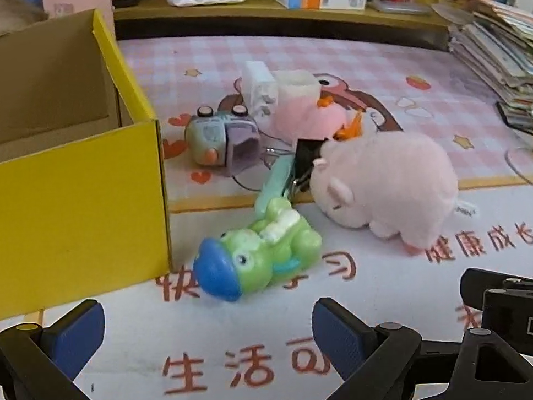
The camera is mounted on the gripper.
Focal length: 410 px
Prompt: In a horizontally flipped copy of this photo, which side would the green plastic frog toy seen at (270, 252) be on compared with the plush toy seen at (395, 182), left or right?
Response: Right.

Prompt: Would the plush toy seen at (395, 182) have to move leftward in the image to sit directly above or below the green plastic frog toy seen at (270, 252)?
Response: Yes.

